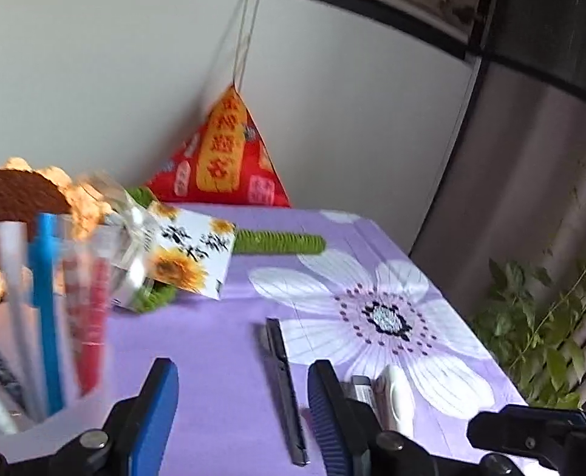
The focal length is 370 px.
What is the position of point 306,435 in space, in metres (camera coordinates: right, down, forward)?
(0.012, 0.128, 0.221)

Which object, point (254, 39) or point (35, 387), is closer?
point (35, 387)

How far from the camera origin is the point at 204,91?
22.38 inches

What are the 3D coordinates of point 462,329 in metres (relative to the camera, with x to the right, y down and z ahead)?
(0.190, 0.096, 0.373)

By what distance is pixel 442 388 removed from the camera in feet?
0.952

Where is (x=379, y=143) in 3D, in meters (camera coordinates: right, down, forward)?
(0.184, -0.201, 0.759)

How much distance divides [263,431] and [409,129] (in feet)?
2.346

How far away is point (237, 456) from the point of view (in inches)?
7.65

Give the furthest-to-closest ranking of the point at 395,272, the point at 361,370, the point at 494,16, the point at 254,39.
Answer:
the point at 494,16 → the point at 254,39 → the point at 395,272 → the point at 361,370

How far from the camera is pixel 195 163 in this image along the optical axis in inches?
19.98

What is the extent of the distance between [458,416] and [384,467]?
25.0 cm

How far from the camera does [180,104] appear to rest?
564mm

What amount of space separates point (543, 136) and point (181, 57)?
73.4 centimetres

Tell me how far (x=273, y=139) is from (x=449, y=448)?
1.869 ft

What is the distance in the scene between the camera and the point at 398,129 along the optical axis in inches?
29.79

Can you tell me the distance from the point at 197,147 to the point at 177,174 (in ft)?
0.161

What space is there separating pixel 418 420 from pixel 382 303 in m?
0.140

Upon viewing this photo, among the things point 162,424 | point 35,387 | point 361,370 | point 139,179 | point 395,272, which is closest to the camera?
point 162,424

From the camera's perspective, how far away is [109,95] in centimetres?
50.7

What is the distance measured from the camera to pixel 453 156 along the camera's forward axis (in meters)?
0.898

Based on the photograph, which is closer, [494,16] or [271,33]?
[271,33]

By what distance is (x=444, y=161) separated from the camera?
0.859m

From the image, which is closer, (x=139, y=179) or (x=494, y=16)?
(x=139, y=179)
